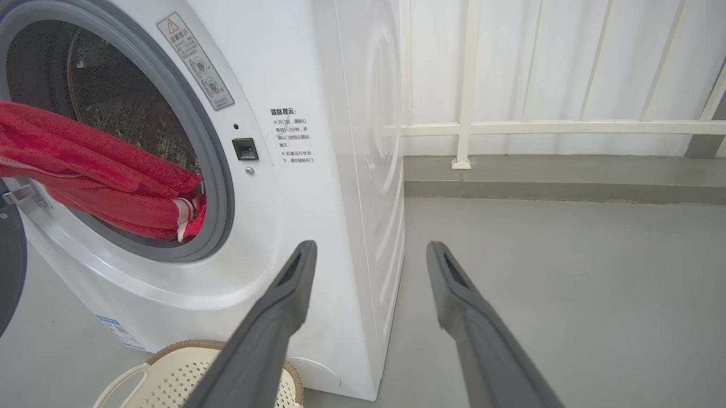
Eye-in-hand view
distance camera to the surface at (412, 278) ... 77.2 centimetres
closest to lens, the surface at (556, 159) or the surface at (102, 241) ... the surface at (102, 241)
camera-to-surface at (132, 50) distance ... 24.4 centimetres
depth at the surface at (546, 215) ... 95.8 centimetres
